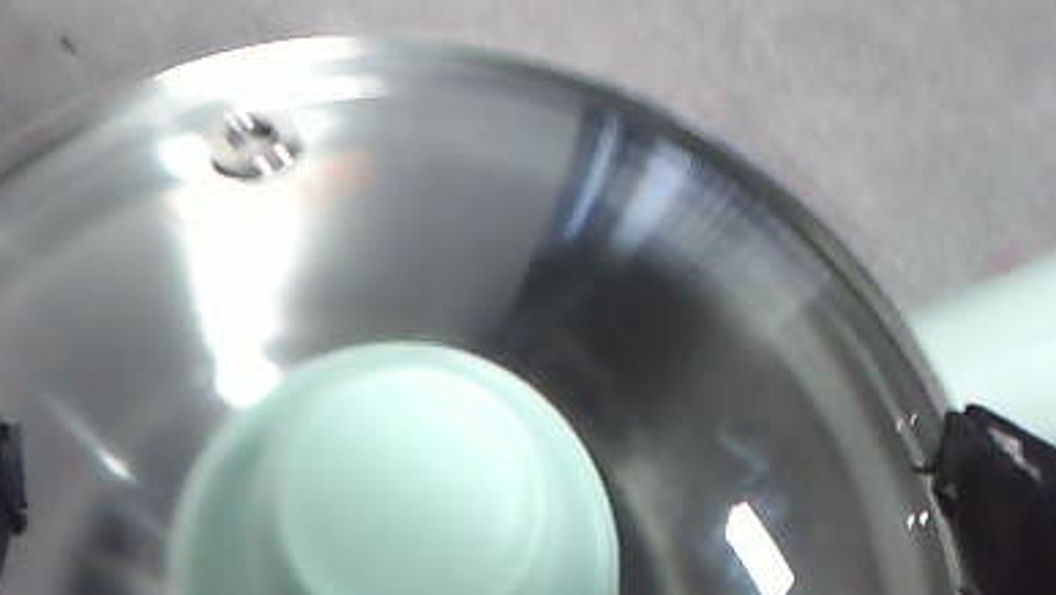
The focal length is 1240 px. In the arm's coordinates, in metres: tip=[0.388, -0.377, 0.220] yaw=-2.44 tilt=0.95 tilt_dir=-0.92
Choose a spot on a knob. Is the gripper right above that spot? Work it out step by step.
Knob: pixel (397, 563)
Where the gripper would land: (494, 452)
Offset right in the image ≈ -0.009 m
Offset up in the image ≈ -0.011 m
Image right, in the arm's axes = (cos(yaw), sin(yaw)) = (cos(-2.44), sin(-2.44)) = (-0.764, -0.645)
Image up, in the arm's axes = (-sin(yaw), cos(yaw)) = (0.645, -0.764)
Move = offset right × image right + offset up × image up = -0.009 × (-0.764, -0.645) + (-0.011) × (0.645, -0.764) = (0.000, 0.014) m
Target = tip + move = (0.388, -0.377) + (0.000, 0.014) = (0.388, -0.363) m
Length of the move = √(0.000² + 0.014²) = 0.014 m
Lined up (within 0.02 m)? 0.014 < 0.02, so yes
